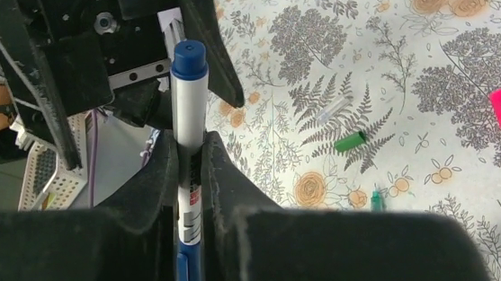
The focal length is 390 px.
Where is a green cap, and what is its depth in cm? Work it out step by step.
Position in the image: (353, 141)
Edges: (335, 148), (365, 135)
Size in the image = sqrt((365 - 335)**2 + (148 - 135)**2) = 33 px
Real size ~ 3.3 cm
Distance from the camera = focal length * real size / size in the image = 390 * 3.3 / 33 = 39.0 cm
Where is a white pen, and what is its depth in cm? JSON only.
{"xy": [188, 65], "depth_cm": 10.7}
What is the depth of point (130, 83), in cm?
27.0
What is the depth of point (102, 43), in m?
0.259
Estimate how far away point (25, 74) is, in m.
0.203
